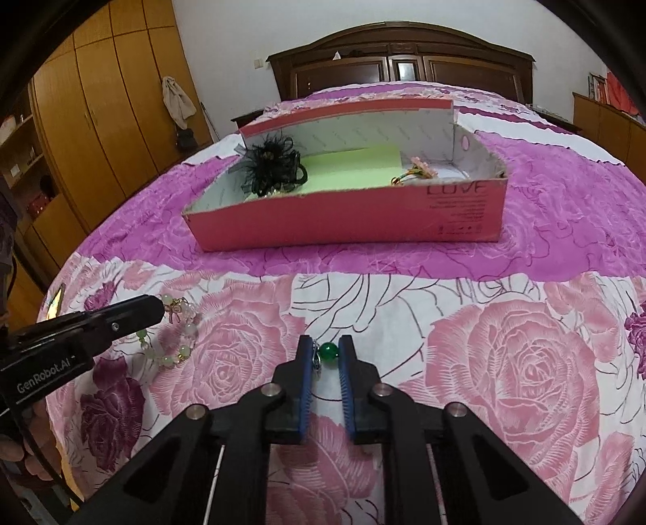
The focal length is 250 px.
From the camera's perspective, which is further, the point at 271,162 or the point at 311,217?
the point at 271,162

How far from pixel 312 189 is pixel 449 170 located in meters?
0.164

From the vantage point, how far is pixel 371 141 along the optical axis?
10.34 inches

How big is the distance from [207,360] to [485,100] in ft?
4.782

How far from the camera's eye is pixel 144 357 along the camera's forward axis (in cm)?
14.3

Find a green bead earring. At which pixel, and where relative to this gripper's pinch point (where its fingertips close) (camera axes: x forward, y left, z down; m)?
(328,352), offset (-0.012, -0.001, -0.001)

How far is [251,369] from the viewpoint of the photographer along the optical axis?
0.129 m

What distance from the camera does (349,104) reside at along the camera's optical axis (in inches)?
9.05

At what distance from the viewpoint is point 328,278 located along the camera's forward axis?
0.539 ft

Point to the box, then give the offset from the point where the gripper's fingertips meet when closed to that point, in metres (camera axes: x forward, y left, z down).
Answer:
[347,218], offset (0.036, -0.015, -0.079)

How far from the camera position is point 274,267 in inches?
7.38

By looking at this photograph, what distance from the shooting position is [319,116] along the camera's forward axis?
0.810 ft

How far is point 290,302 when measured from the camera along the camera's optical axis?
15.7 cm

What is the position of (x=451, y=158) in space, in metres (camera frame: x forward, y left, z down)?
(0.249, -0.158, -0.150)

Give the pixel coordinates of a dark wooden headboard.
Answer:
(400,61)

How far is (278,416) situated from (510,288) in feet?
0.482

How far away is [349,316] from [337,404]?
5.1 cm

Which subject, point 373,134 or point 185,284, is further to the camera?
point 373,134

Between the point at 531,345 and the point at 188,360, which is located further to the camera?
the point at 188,360

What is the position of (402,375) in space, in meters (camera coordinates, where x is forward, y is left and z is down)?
(0.107, -0.037, 0.045)
